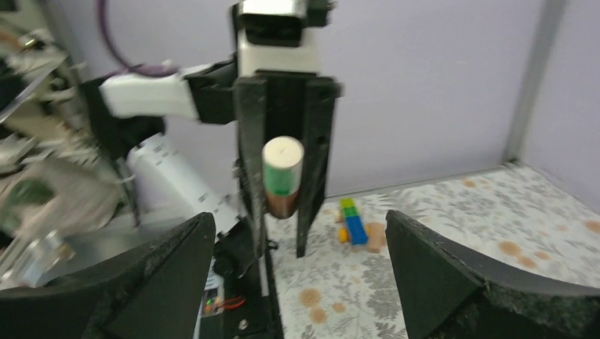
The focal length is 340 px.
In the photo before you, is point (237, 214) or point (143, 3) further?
point (143, 3)

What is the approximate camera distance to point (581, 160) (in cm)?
75.8

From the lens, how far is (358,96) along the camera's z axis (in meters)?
0.802

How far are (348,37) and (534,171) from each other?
0.592 m

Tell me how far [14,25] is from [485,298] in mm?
817

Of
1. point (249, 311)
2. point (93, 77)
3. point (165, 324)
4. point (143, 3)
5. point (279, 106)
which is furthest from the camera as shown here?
point (93, 77)

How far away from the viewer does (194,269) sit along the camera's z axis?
0.121m

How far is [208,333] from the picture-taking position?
1.797 feet

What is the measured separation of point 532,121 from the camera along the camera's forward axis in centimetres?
87.7

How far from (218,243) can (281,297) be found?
0.563 ft

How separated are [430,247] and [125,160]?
1.773ft

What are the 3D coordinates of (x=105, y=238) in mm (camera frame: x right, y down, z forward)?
(-453, 161, 783)

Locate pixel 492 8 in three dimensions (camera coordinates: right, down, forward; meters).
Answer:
(0.422, -0.355, 0.743)

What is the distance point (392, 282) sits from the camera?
0.611 meters

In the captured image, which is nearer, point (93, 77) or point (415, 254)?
point (415, 254)

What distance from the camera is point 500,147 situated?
95.3cm

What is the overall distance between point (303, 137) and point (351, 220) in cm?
48.1

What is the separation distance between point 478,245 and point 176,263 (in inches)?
27.57

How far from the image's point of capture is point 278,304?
593mm

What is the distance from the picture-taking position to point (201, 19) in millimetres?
657

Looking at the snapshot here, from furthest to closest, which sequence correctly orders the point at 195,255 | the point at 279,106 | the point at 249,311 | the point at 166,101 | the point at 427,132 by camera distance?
the point at 427,132, the point at 249,311, the point at 166,101, the point at 279,106, the point at 195,255

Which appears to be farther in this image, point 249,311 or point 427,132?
point 427,132

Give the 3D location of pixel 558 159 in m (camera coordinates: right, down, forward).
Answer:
(0.631, -0.025, 0.819)
